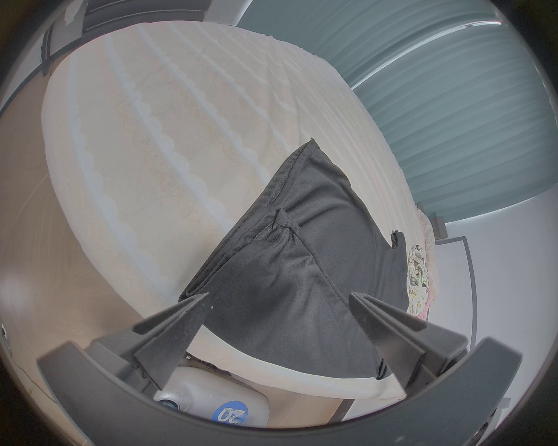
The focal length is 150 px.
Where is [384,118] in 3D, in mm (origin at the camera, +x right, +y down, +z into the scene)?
(981, -966, 1045)

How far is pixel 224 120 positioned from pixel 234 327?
232 mm

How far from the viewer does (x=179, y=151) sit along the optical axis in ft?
0.42

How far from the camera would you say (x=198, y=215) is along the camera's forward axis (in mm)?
128

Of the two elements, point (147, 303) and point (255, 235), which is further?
point (255, 235)

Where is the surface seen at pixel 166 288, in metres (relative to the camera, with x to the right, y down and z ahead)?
(-0.091, 0.053, 0.100)

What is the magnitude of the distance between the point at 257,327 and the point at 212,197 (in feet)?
0.43

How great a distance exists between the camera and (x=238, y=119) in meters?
0.18

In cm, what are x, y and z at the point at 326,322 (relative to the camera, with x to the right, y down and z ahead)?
(6.5, 13.4, 17.5)

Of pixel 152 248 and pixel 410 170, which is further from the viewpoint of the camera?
pixel 410 170

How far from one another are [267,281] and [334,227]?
5.63 inches

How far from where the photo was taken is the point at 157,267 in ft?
0.33

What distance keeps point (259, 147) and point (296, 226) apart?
11.5 cm

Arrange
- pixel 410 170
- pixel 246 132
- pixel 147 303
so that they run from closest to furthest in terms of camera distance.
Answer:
pixel 147 303 → pixel 246 132 → pixel 410 170

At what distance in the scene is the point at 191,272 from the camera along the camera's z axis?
4.50 inches

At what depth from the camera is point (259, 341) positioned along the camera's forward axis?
12.2 cm

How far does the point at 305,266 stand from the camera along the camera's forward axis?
174 millimetres

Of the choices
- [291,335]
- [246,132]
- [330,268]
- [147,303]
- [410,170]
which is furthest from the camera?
[410,170]

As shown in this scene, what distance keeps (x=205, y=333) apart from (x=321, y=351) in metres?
0.15

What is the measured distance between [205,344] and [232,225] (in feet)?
0.38

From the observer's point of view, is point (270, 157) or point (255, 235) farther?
point (270, 157)

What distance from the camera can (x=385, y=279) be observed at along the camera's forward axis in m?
0.32

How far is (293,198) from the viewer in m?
0.19
